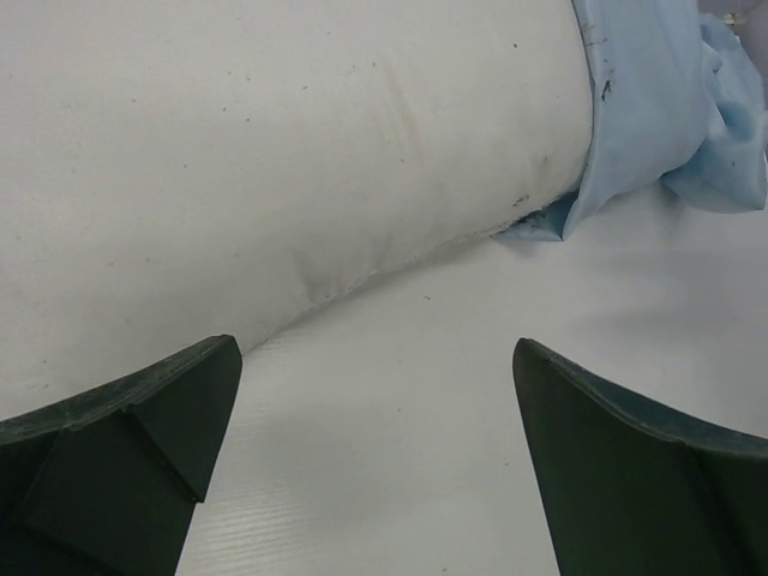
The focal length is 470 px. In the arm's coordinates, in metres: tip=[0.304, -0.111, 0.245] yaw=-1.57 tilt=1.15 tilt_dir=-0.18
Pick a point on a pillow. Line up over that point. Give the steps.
Pillow: pixel (220, 162)
Spot straight below the gripper: (268, 375)
Error right in the image ≈ -0.051 m
Error up in the image ≈ 0.078 m
Image right, in the arm's axes = (cos(yaw), sin(yaw)) = (cos(-1.57), sin(-1.57)) = (0.001, -1.000)
Image up, in the arm's axes = (-sin(yaw), cos(yaw)) = (1.000, 0.001)
Move = error right × image right + error up × image up = -0.051 × (0.001, -1.000) + 0.078 × (1.000, 0.001) = (0.078, 0.051) m
Target = tip + move = (0.304, -0.111) + (0.078, 0.051) = (0.382, -0.060) m
Distance to move = √(0.078² + 0.051²) = 0.093 m
Lined up before moving (within 0.02 m)? 0.093 ≥ 0.02, so no
